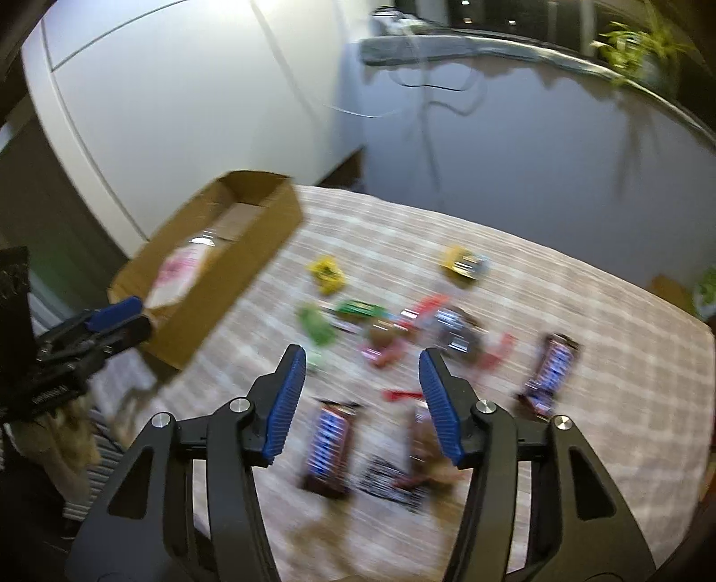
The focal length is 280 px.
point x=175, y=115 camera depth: 29.4 cm
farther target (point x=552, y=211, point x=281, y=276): point x=552, y=211
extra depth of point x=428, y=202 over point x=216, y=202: 40.7 cm
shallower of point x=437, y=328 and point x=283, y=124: point x=437, y=328
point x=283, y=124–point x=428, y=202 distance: 47.6 cm
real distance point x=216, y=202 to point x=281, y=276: 20.2 cm
